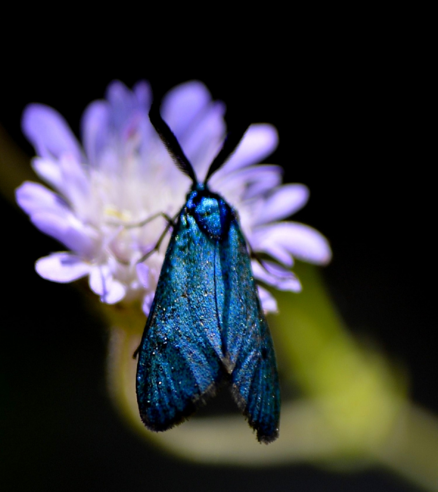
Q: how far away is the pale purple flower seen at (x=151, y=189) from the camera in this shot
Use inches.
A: ~2.2 inches
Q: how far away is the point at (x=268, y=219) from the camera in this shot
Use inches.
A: ~2.2 inches
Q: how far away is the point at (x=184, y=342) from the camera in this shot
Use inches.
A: ~1.7 inches
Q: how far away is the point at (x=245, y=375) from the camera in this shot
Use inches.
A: ~1.7 inches
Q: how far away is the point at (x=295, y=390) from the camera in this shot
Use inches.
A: ~2.6 inches
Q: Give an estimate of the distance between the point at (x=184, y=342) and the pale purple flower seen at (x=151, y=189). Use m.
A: ~0.015 metres
